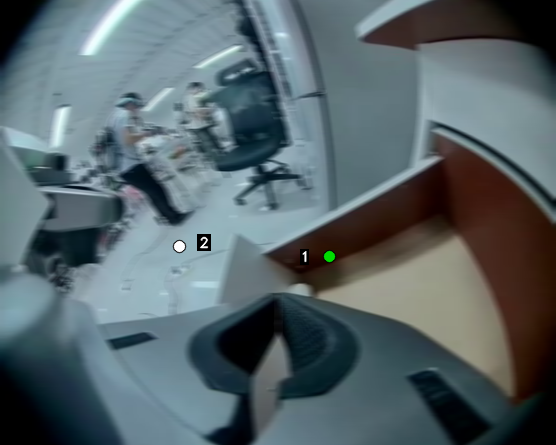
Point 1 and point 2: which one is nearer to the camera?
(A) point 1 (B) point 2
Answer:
(A) point 1
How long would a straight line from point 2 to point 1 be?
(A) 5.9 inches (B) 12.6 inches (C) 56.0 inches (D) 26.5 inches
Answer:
(C) 56.0 inches
